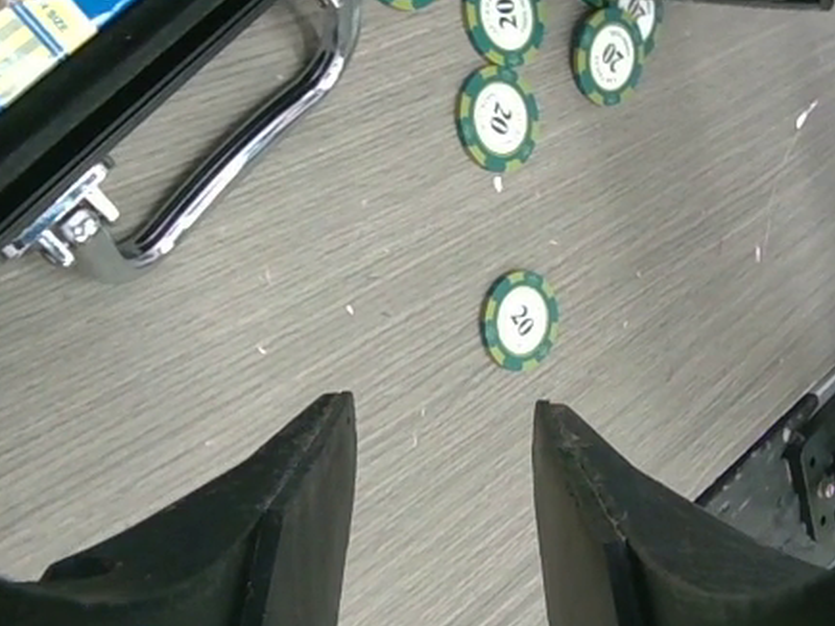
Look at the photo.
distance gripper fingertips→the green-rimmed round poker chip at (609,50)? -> approx 24.6 centimetres
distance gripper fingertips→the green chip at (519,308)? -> approx 18.3 centimetres
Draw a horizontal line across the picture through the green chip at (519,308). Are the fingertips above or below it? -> below
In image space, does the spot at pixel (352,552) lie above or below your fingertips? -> below
